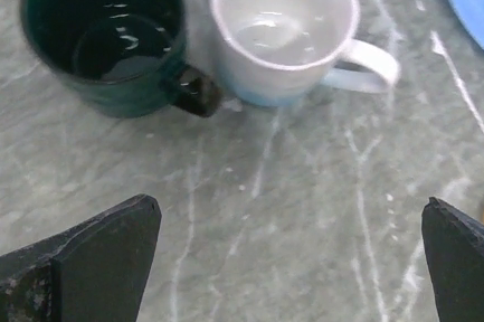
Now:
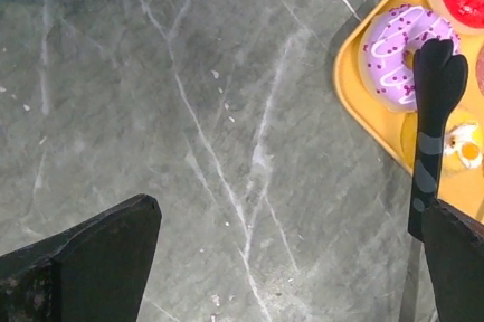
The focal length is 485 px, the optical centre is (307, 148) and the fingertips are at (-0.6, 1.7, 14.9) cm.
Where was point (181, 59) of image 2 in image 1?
[366, 179]
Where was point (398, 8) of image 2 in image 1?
out of view
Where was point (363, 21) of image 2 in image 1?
out of view
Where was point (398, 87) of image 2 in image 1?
out of view
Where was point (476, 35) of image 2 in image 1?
out of view
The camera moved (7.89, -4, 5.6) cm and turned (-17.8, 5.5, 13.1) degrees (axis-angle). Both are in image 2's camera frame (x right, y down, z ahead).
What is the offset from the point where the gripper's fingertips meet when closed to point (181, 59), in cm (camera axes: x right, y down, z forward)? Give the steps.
Match in image 1: (366, 179)
Lens distortion: small
Corrected for the turn = (366, 179) rotated by (17.8, -5.5, -13.1) degrees = (308, 18)
Shift in x = 308 - 181 = 127 px
Pixels from centre = 308 - 307 = 1 px
Depth = (focal length * move right - pixels from centre * move ahead) / shift = (485 * 7.89 - 1 * 5.6) / 127 = (3826.65 - 5.6) / 127 = 3821.05 / 127 = 30.1 cm
Right of the camera = (x - centre x) * depth / focal length = (181 - 307) * 30.1 / 485 = -7.8 cm
Down from the camera = (y - centre y) * depth / focal length = (59 - 148) * 30.1 / 485 = -5.5 cm
From the fingertips = (right, down, depth) - fingertips = (-7.8, -5.5, 30.1) - (-0.6, 1.7, 14.9) = (-7.2, -7.2, 15.2) cm
Between the fingers? no
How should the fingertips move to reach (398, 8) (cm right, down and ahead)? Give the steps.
Match in image 1: out of view, so can't triangulate
Depth ≈ 30.8 cm
Right of the camera = (x - centre x) * depth / focal length = (398 - 307) * 30.8 / 485 = 5.8 cm
Down from the camera = (y - centre y) * depth / focal length = (8 - 148) * 30.8 / 485 = -8.9 cm
From the fingertips = (right, down, depth) - fingertips = (5.8, -8.9, 30.8) - (-0.6, 1.7, 14.9) = (6.4, -10.6, 15.9) cm
Between the fingers? no
